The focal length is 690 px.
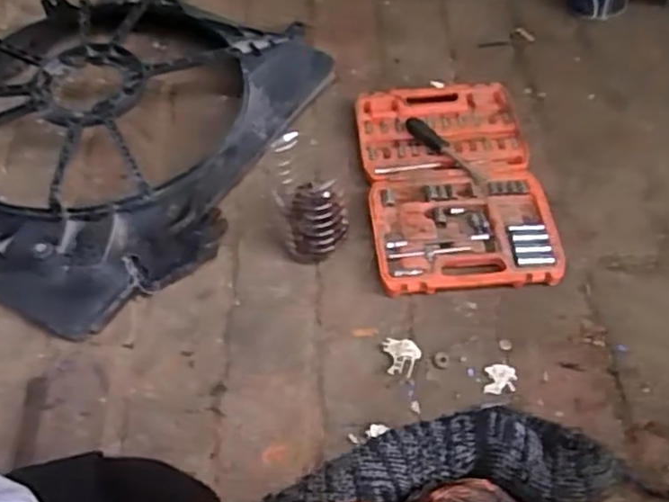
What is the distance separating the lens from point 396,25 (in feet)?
4.12

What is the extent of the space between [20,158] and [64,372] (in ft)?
1.37

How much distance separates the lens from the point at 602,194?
3.322 ft

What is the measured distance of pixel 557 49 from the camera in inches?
47.73

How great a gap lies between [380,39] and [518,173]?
15.21 inches

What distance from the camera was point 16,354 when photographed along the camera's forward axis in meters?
0.89

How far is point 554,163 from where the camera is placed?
105.3cm

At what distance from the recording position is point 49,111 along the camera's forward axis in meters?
1.02

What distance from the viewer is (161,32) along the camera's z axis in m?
1.24

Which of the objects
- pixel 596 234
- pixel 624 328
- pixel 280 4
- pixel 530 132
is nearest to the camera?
pixel 624 328

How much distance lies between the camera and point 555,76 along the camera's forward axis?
1172mm

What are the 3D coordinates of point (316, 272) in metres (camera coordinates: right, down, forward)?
(-0.024, 0.030, 0.954)

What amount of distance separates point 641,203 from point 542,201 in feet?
0.47

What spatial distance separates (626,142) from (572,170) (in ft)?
0.33

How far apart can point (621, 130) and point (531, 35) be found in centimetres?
27.0

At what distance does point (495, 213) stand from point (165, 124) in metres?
0.57

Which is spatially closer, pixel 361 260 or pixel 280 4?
pixel 361 260

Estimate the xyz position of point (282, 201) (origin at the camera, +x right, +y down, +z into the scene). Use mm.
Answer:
(-66, -62, 886)

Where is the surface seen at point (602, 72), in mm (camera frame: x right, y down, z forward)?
(443, -294, 1169)

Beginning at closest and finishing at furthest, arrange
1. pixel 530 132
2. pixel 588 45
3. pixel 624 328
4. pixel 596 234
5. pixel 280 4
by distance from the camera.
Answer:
1. pixel 624 328
2. pixel 596 234
3. pixel 530 132
4. pixel 588 45
5. pixel 280 4

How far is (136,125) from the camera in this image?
1173 mm

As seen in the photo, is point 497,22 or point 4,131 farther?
point 497,22

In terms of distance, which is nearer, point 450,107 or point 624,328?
point 624,328
